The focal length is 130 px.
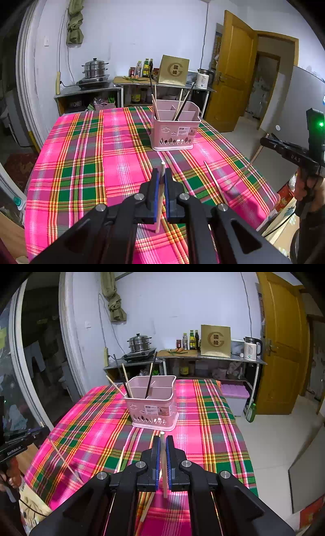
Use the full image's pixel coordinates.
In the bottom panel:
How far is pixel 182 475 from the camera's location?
0.067 metres

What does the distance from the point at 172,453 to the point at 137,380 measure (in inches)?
14.07

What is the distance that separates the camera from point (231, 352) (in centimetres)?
116.5

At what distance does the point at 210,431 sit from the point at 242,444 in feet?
0.348

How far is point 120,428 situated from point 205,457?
28.4cm

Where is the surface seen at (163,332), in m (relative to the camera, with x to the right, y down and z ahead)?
(0.023, -0.985, 1.407)

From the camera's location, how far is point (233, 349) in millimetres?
1135

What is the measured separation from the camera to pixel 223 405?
44.0 centimetres

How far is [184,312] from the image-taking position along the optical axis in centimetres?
119.6

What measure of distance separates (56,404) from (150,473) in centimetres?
346.6

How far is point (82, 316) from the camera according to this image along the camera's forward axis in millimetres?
848

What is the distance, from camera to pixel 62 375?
7.238 ft

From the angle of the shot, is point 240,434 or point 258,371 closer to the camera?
point 240,434

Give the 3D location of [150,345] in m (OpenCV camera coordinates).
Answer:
(-0.150, -0.851, 1.540)

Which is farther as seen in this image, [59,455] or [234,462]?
[59,455]

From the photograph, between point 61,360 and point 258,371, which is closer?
point 258,371

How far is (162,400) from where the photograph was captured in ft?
1.045
